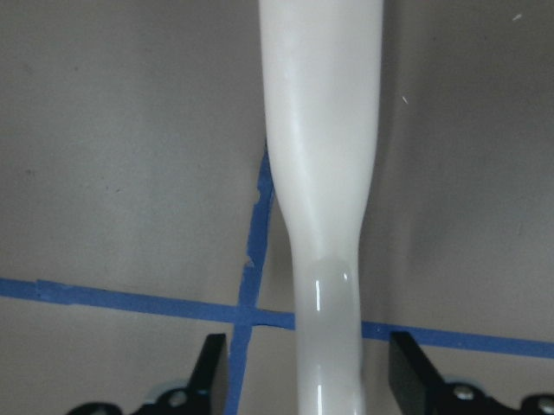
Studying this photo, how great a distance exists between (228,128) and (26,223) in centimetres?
10.3

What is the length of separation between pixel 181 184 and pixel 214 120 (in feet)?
0.109

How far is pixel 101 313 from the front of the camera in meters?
0.198

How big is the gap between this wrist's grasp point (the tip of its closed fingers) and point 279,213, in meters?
0.065

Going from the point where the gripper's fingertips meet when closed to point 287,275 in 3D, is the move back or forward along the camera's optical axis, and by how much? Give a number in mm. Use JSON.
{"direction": "forward", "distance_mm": 40}

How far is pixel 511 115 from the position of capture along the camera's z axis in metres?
0.189

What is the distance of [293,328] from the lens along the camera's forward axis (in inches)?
8.19

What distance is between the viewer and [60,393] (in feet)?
0.681

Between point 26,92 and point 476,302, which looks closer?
point 26,92

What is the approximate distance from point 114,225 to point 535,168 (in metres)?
0.205

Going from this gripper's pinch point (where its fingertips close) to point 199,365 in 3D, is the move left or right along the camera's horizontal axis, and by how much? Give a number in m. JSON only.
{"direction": "left", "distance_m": 0.037}

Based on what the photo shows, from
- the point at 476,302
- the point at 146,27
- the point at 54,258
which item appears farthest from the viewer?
the point at 476,302

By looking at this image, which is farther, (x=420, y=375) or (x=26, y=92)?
(x=26, y=92)

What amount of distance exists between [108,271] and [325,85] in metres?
0.140

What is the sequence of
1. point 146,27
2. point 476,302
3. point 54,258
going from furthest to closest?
1. point 476,302
2. point 54,258
3. point 146,27

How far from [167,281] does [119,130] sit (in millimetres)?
75

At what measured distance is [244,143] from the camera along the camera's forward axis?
0.595 ft

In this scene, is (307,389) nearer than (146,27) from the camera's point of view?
Yes

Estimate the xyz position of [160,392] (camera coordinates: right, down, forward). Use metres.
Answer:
(-0.064, 0.100, 0.211)

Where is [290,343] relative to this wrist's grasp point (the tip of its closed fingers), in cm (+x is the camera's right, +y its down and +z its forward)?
(-0.6, 1.3, 5.0)

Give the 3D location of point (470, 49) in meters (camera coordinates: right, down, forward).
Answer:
(0.085, -0.070, 0.180)

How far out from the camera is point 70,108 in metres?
0.173

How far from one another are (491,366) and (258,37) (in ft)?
0.697

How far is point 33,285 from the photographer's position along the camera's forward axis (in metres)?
0.192

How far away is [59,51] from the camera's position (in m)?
0.167

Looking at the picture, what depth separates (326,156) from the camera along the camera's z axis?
4.77 inches

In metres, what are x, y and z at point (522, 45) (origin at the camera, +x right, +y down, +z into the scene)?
(0.109, -0.073, 0.181)
